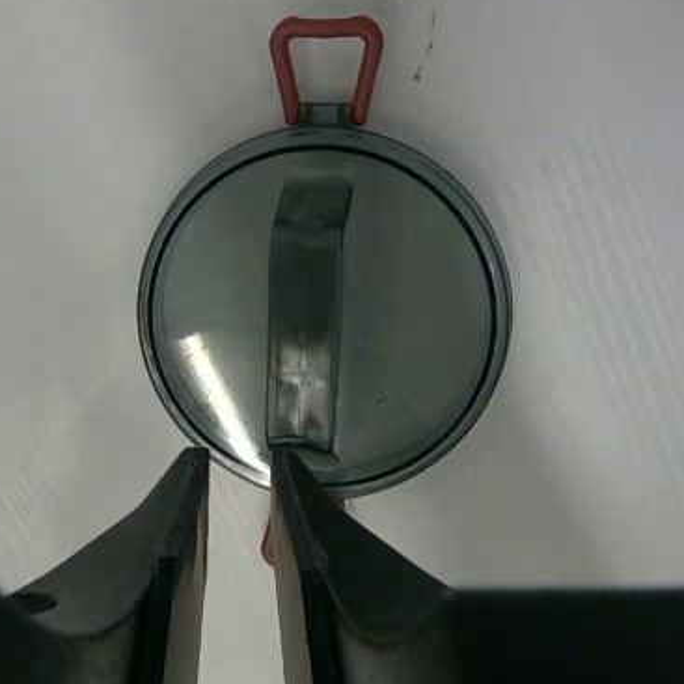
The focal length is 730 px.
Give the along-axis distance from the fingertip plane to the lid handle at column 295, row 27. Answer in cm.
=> Approximately 16.7 centimeters
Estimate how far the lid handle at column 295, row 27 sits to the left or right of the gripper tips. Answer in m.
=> Right by 0.019 meters
